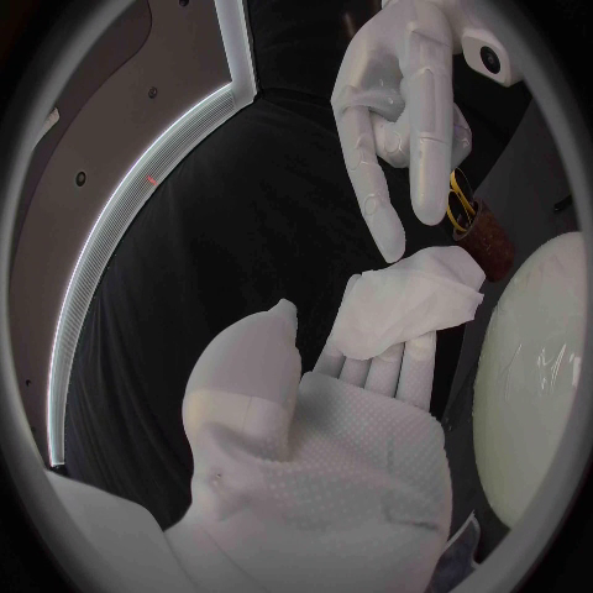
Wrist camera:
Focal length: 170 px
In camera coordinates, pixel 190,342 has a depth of 59 cm.
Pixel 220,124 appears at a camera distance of 93 cm.
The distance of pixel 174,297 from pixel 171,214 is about 44 cm.
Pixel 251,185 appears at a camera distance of 75 cm.
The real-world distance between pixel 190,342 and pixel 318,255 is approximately 58 cm.
